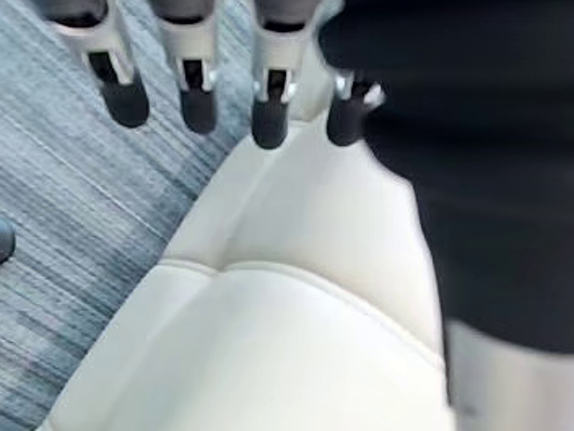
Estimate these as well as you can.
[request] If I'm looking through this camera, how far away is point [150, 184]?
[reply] 62.3 cm
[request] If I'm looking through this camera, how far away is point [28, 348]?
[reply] 53.7 cm
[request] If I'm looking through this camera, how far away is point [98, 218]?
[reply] 58.7 cm
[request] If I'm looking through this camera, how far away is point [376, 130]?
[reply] 6.8 cm
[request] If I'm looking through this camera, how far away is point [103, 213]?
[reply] 59.1 cm
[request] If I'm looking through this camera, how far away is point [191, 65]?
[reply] 16.6 cm
